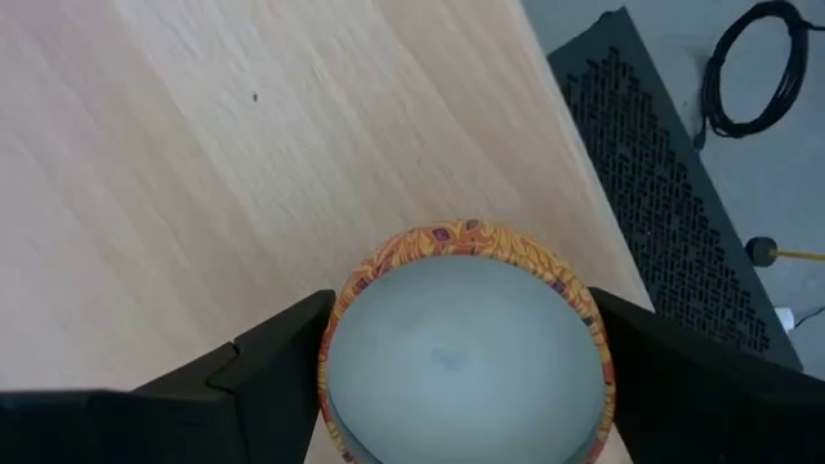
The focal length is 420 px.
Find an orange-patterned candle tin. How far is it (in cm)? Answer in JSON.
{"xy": [460, 342], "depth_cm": 8.3}
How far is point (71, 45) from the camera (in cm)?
9.9
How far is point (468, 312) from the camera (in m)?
0.08
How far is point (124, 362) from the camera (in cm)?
11.3
